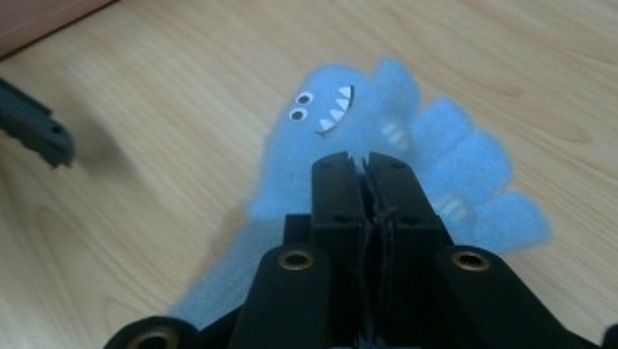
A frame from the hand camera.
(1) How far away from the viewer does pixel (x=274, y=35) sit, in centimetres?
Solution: 26.7
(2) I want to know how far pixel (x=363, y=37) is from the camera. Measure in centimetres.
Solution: 26.6
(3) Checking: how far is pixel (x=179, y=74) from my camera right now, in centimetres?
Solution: 25.0
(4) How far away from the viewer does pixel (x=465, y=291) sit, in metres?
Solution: 0.064
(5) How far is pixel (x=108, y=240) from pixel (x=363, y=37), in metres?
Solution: 0.180
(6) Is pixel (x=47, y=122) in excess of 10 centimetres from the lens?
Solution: Yes.
